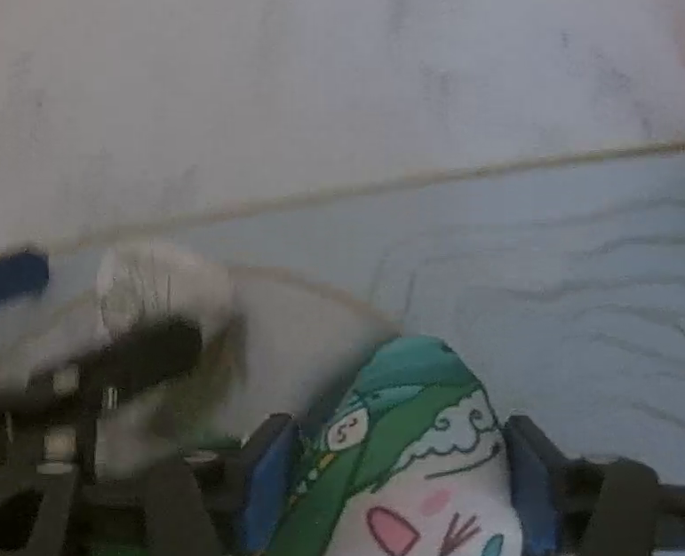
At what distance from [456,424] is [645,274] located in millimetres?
93

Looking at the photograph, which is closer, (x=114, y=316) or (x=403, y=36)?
(x=114, y=316)

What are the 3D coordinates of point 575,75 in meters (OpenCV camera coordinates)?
(0.084, -0.075, 0.224)

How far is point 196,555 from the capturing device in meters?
0.07

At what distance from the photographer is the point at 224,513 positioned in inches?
3.81

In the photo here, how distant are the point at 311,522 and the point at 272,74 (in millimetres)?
196

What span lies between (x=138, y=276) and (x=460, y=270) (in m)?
0.10

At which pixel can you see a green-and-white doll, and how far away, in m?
(410,496), 0.120 m

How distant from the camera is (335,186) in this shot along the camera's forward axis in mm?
231

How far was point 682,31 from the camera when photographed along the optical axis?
0.722 ft

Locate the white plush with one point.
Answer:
[162, 283]

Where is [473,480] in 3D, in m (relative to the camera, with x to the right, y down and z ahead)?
(0.025, 0.039, 0.122)

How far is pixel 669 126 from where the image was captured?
20.4 cm

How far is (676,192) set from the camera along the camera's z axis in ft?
0.63

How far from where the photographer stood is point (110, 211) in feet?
0.84

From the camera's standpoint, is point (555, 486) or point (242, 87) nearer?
point (555, 486)

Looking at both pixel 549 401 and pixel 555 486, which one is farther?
pixel 549 401

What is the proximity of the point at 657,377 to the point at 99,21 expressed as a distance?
0.32 metres

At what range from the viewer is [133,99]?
0.932 ft
